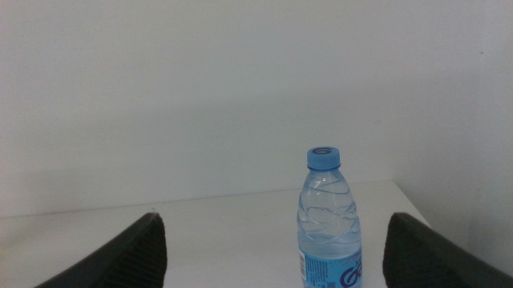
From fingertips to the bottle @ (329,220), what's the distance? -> 9.7 in
